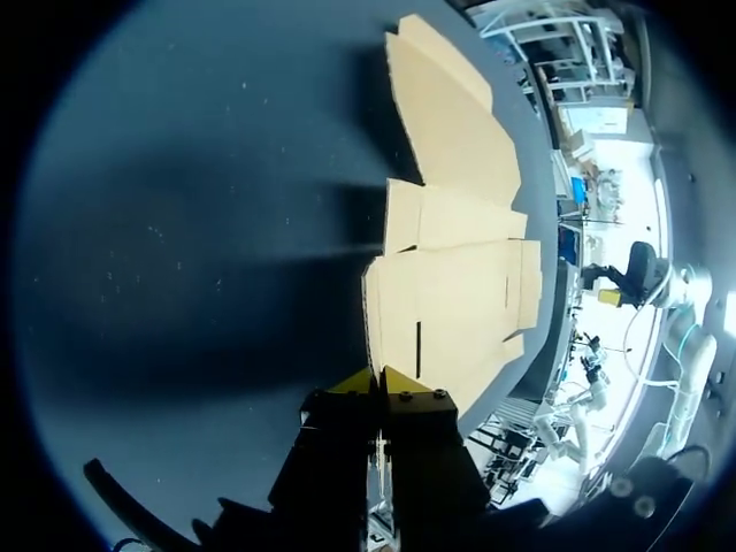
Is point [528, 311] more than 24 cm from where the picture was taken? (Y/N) Y
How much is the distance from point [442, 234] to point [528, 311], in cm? 24.2 cm
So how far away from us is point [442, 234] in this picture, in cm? 16.6 cm
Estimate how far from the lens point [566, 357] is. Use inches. 111.1 in
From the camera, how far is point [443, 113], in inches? 6.2 in
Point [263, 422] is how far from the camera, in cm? 10.3 cm
